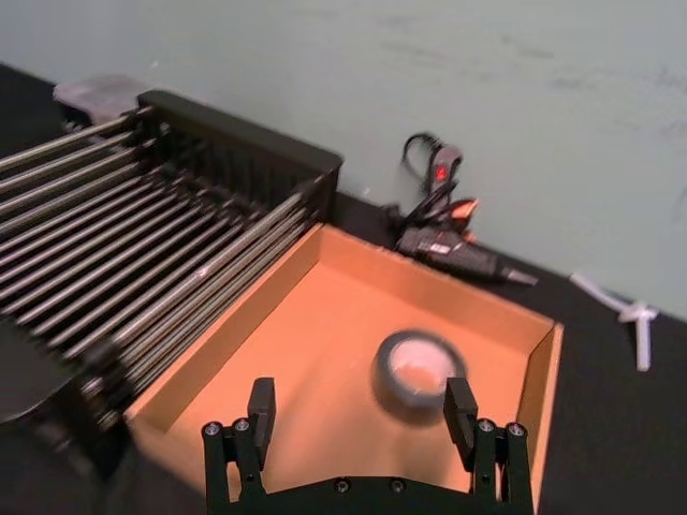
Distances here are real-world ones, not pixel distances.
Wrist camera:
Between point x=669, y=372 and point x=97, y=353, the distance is 39 cm.
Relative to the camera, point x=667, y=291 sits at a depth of 37 cm.
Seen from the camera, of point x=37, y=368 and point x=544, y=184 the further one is point x=544, y=184.
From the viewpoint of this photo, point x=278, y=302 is 33 cm away.
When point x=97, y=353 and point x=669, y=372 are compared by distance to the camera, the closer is point x=97, y=353.
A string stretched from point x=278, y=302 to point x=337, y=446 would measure 12 cm.
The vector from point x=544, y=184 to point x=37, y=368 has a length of 37 cm.
